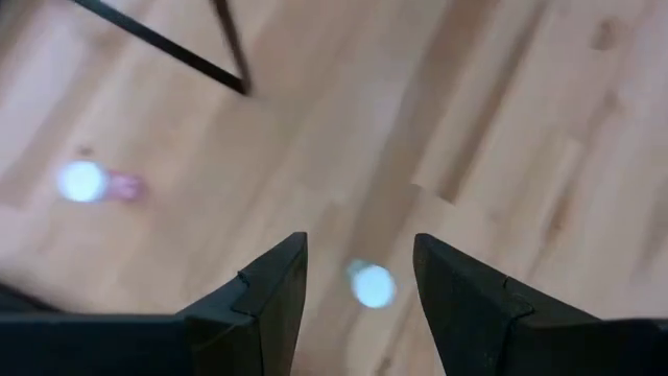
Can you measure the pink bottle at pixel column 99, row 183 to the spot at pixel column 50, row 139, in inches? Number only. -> 2.4
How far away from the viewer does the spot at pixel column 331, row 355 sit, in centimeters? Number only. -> 28.7
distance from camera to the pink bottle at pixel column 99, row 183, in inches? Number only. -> 10.0
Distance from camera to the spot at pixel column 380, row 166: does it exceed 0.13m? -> Yes
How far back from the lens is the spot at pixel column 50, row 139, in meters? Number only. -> 0.266
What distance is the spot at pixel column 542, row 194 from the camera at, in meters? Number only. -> 0.314
